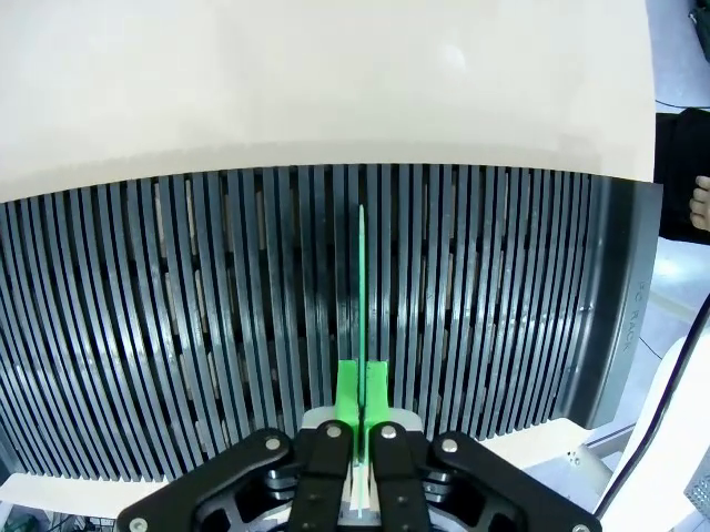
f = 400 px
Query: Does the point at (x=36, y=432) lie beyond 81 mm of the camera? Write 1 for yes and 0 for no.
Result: 1
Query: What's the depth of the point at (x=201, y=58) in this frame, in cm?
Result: 16.6 cm
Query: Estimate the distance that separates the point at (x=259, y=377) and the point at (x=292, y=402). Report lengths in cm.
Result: 2.4 cm
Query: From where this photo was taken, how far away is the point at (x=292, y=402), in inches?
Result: 8.3 in
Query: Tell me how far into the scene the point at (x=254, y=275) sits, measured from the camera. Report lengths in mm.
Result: 182 mm
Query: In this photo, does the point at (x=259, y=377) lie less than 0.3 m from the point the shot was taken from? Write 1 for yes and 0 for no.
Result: 1
